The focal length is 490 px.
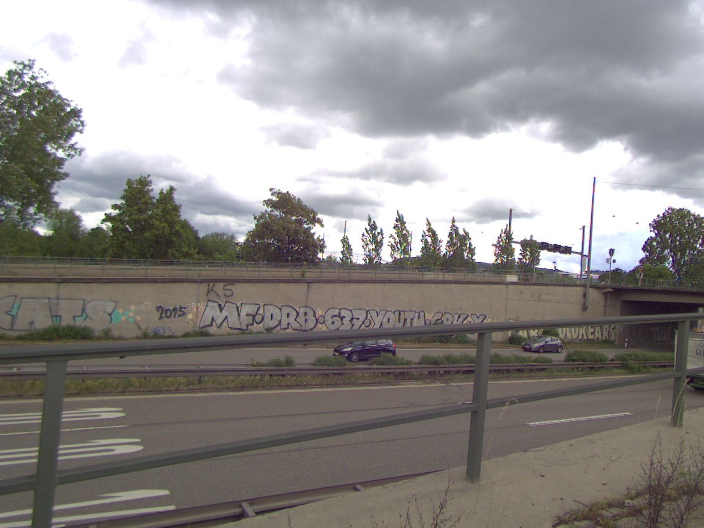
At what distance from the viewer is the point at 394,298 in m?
41.5

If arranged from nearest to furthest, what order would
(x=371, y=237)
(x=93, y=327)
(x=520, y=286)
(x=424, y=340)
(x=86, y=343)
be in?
1. (x=86, y=343)
2. (x=93, y=327)
3. (x=424, y=340)
4. (x=520, y=286)
5. (x=371, y=237)

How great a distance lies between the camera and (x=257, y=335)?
3465cm

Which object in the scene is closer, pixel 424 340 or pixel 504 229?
pixel 424 340

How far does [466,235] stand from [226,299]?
119 feet

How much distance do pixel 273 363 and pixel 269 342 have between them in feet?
42.6

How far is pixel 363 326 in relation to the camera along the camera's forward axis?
130 feet

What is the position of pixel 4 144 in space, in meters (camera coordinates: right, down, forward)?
(-25.98, -8.61, 37.03)

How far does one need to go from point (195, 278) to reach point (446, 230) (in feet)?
144

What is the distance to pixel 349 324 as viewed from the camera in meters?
39.1

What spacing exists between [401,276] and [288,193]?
47.4ft

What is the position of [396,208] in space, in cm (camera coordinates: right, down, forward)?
(515, -608, 5642)

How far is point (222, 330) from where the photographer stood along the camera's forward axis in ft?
110

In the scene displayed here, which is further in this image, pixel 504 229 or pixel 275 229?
pixel 504 229

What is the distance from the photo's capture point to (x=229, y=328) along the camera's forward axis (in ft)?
111

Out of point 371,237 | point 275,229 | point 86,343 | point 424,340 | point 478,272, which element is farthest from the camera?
point 371,237

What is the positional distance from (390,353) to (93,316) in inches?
734

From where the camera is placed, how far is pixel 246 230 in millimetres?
46726

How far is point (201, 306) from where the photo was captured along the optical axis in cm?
3299

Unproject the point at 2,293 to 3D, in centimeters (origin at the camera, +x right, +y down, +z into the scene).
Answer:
(-1952, 158, 2752)

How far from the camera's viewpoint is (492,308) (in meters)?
47.9

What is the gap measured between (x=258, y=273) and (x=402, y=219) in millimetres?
20335

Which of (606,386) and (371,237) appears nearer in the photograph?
(606,386)
